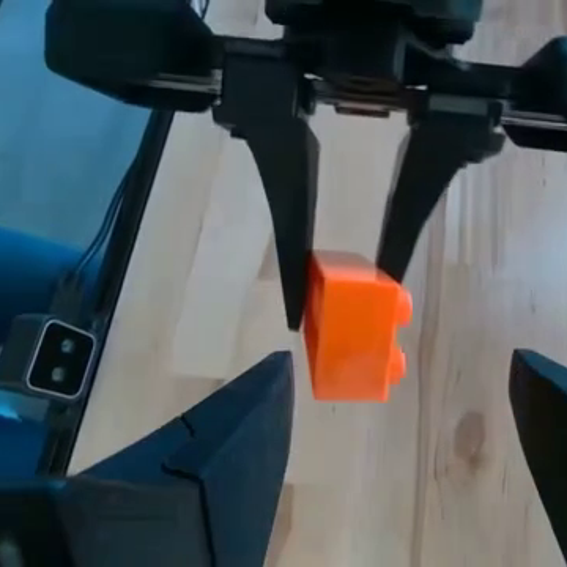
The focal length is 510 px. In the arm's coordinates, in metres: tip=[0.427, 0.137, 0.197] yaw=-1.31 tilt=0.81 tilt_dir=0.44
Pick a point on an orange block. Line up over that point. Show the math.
Orange block: pixel (358, 309)
Going straight down, the gripper lands at: (443, 465)
Offset right in the picture ≈ -0.015 m
Offset up in the picture ≈ 0.025 m
Picture right, in the arm's axes = (cos(yaw), sin(yaw)) = (cos(-1.31), sin(-1.31)) = (0.258, -0.966)
Picture up, in the arm's axes = (-sin(yaw), cos(yaw)) = (0.966, 0.258)
Move = offset right × picture right + offset up × picture up = -0.015 × (0.258, -0.966) + 0.025 × (0.966, 0.258) = (0.020, 0.021) m
New position = tip + move = (0.427, 0.137) + (0.020, 0.021) = (0.447, 0.158) m
Distance to move = √(0.020² + 0.021²) = 0.029 m
Lined up to begin with (within 0.02 m)? 0.029 ≥ 0.02, so no
